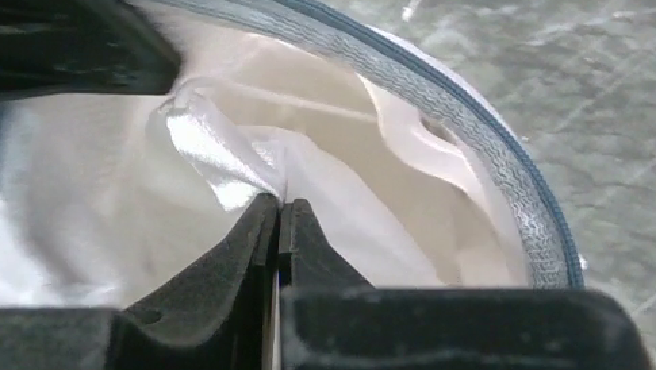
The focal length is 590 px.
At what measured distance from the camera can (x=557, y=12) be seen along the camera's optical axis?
0.262 meters

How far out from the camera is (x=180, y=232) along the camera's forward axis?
0.182m

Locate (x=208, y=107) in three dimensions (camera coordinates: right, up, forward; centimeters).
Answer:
(-3.4, 2.2, 16.4)

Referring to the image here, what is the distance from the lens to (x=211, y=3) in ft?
0.408

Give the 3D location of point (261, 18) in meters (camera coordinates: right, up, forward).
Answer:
(-0.014, 0.036, 0.122)

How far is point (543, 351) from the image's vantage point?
3.3 centimetres

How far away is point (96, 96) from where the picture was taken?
164 mm

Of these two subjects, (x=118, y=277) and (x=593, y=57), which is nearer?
(x=118, y=277)

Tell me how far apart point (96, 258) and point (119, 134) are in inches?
1.59

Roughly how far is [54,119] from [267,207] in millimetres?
73

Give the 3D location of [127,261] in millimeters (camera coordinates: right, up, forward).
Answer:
(-63, -24, 184)

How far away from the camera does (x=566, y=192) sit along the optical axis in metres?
0.246

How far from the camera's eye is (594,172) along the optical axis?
0.245 metres

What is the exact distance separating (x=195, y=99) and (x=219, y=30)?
24 millimetres

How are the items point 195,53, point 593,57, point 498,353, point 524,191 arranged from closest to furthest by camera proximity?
point 498,353 → point 524,191 → point 195,53 → point 593,57

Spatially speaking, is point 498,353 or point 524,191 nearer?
point 498,353

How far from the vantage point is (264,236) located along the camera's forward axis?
11.3cm

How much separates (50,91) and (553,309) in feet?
0.457

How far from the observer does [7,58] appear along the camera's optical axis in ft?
0.431

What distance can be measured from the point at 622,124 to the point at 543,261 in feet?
0.486

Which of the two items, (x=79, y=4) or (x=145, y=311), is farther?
(x=79, y=4)

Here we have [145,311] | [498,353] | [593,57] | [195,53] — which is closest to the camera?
[498,353]
